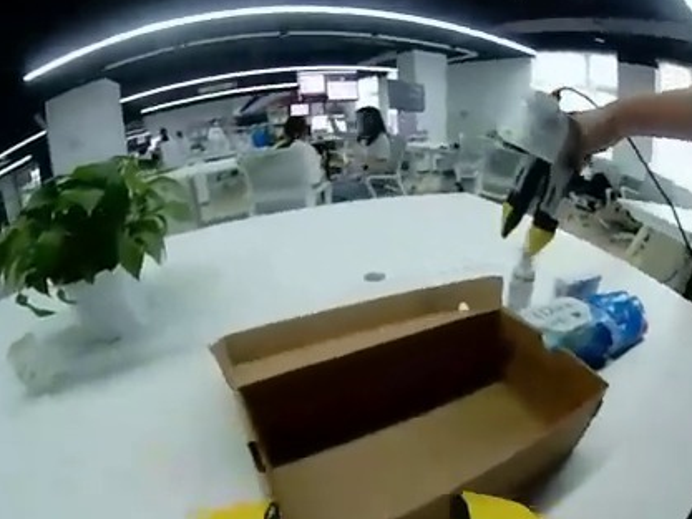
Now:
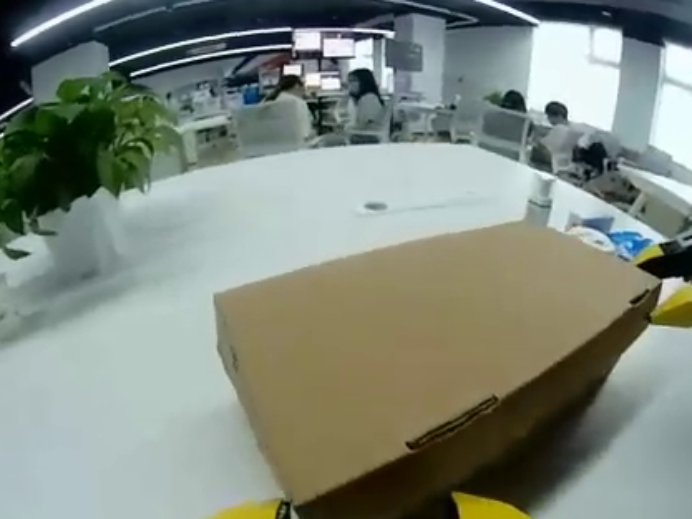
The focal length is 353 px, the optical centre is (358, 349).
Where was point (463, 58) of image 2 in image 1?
[465, 93]
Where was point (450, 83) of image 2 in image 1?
[453, 120]
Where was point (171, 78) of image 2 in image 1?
[181, 116]
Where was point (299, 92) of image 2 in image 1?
[306, 136]
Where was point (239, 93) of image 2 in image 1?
[248, 133]
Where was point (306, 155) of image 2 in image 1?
[313, 211]
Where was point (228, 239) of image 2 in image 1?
[240, 312]
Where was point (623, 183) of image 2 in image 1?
[626, 213]
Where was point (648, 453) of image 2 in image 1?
[608, 513]
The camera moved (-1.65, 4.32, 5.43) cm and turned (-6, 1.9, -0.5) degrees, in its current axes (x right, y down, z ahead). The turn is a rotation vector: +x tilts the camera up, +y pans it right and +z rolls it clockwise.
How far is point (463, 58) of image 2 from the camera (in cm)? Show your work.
Same point in image 1: (465, 93)
Lens distortion: too large to triangulate
Estimated depth ≈ 445.2 cm
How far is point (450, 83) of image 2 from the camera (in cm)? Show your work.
Same point in image 1: (453, 120)
Lens distortion: too large to triangulate
Estimated depth ≈ 492.3 cm
